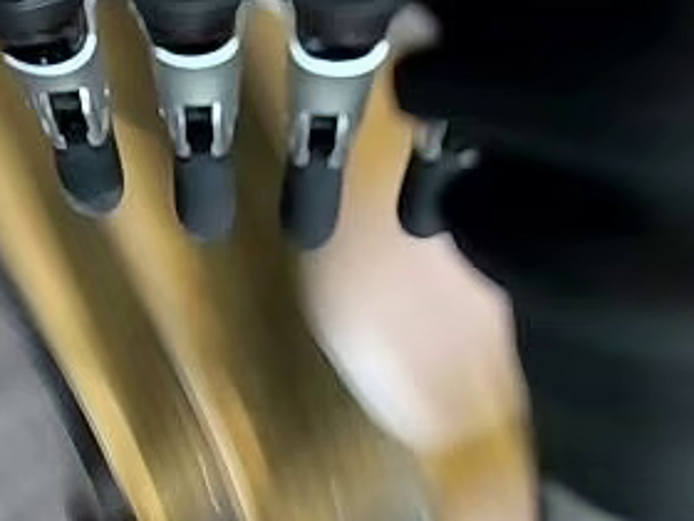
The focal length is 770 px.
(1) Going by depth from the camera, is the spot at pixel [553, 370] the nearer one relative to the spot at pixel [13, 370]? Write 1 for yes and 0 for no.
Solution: 1
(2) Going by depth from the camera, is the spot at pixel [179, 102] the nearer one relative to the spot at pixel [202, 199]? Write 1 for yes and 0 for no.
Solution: 1
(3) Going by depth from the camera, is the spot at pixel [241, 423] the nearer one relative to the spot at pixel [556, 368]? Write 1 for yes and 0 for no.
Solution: 0
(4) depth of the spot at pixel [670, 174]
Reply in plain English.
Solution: About 3.1 in.
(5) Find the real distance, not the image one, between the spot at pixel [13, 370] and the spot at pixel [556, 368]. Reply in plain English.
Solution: It comes to 26.2 in.
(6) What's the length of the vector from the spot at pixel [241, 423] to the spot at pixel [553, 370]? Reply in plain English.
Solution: They're about 17.2 in apart.
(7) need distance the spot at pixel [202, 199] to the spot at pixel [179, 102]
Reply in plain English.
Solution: 3.2 in
